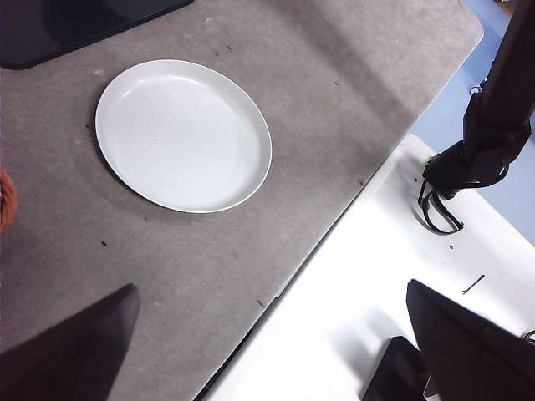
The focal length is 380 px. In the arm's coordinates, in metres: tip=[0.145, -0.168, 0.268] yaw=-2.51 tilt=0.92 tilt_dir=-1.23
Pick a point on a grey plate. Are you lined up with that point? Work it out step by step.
Grey plate: pixel (182, 134)
Spot straight below the gripper: (172, 369)
Offset right in the picture ≈ -0.022 m, after correcting for the viewing angle (in raw pixels, the point is right of the landing spot)
Offset up in the picture ≈ 0.233 m
Picture right, in the arm's axes = (cos(yaw), sin(yaw)) = (cos(-2.51), sin(-2.51)) = (-0.807, -0.590)
Picture up, in the arm's axes = (-sin(yaw), cos(yaw)) = (0.590, -0.807)
Move = offset right * picture right + offset up * picture up = -0.022 * (-0.807, -0.590) + 0.233 * (0.590, -0.807) = (0.155, -0.175) m
New position = tip + move = (0.145, -0.168) + (0.155, -0.175) = (0.300, -0.343) m
Length of the move = sqrt(0.155^2 + (-0.175)^2) = 0.234 m
Lined up (within 0.02 m)? 0.234 >= 0.02, so no
